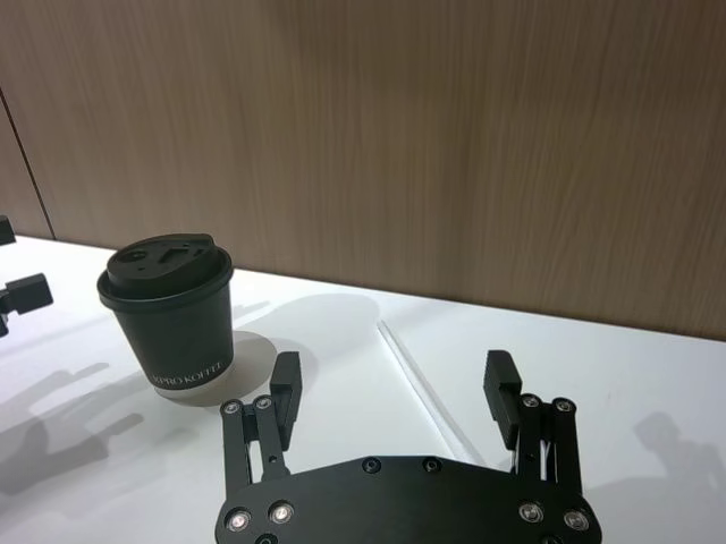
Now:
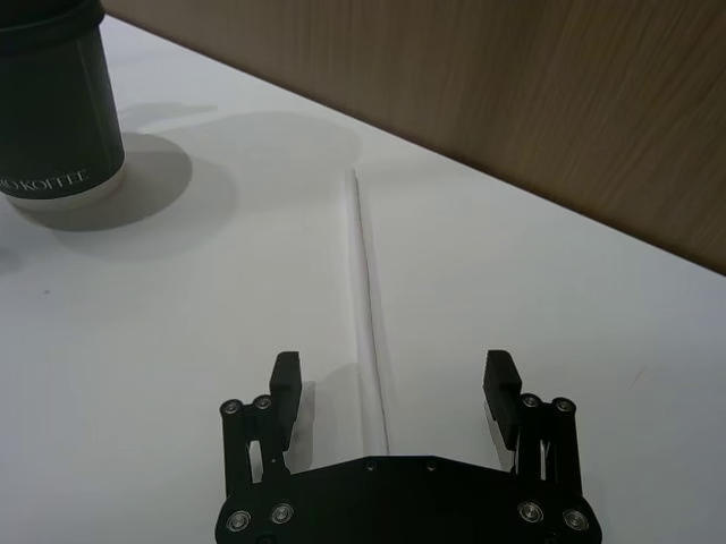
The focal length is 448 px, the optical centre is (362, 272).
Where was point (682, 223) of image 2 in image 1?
[597, 300]
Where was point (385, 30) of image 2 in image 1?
[375, 227]
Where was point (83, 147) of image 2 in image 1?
[219, 346]
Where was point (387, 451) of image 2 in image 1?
hidden
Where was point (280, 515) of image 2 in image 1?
on the gripper
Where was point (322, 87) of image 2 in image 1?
[334, 270]
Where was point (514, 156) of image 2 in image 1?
[480, 285]
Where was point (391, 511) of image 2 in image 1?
on the gripper
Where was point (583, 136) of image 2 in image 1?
[519, 263]
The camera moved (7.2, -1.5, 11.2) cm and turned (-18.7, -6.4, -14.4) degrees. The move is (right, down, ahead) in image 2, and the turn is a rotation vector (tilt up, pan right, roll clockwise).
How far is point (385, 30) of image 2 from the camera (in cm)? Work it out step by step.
In image 1: (375, 227)
Lens distortion: small
Corrected for the turn = (375, 227) rotated by (18.7, 6.4, 14.4) degrees = (461, 81)
Parallax in x = 461 - 385 = 76 px
Pixels from centre = 461 - 362 = 99 px
Depth = (focal length * move right - pixels from centre * move ahead) / parallax = (448 * 7.2 - 99 * 11.2) / 76 = (3225.6 - 1108.8) / 76 = 2116.8 / 76 = 27.9 cm
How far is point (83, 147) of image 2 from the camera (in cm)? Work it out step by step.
In image 1: (219, 346)
Lens distortion: small
Corrected for the turn = (219, 346) rotated by (18.7, 6.4, 14.4) degrees = (276, 169)
Parallax in x = 276 - 83 = 193 px
Pixels from centre = 276 - 362 = -86 px
Depth = (focal length * move right - pixels from centre * move ahead) / parallax = (448 * 7.2 - (-86) * 11.2) / 193 = (3225.6 - (-963.2)) / 193 = 4188.8 / 193 = 21.7 cm
